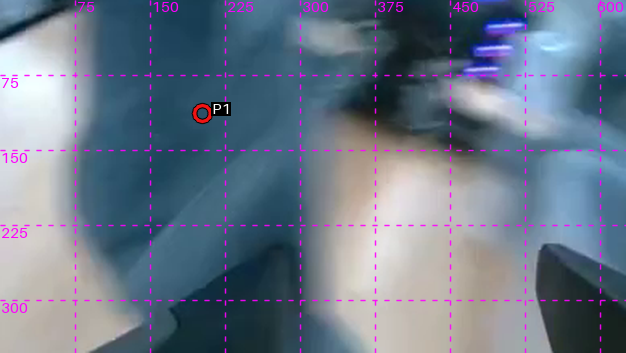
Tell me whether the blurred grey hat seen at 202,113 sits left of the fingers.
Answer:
Yes
